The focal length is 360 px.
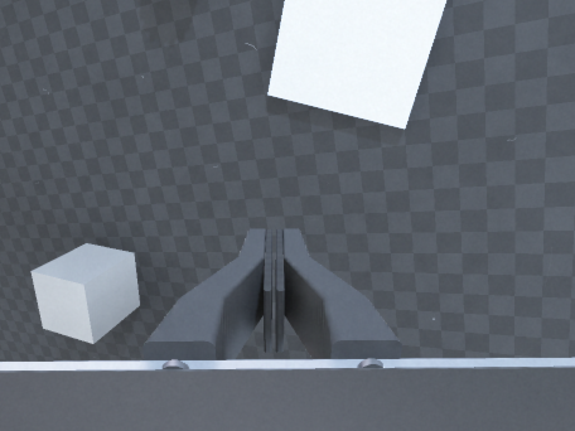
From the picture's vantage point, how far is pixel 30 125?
279 millimetres

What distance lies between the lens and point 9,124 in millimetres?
285

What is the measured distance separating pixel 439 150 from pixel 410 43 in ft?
0.190

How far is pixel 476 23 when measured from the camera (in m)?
0.167

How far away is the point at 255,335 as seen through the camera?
279 mm

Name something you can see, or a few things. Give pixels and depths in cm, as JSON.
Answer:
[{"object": "cube", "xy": [86, 291], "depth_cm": 25.0}, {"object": "tile", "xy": [358, 28], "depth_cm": 17.8}]

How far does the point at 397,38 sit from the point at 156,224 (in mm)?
206

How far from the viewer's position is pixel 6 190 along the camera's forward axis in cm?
31.3

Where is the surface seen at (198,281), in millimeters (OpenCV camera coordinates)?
(-68, 50, 278)

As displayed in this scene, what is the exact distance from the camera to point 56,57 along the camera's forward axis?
0.817 feet

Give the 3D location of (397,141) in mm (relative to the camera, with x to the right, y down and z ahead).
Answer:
(61, -41, 197)

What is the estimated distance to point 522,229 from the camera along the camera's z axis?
0.635 ft

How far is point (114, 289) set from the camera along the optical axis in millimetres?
275

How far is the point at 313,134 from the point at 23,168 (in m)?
0.253

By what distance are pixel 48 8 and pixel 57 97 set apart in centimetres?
6.1
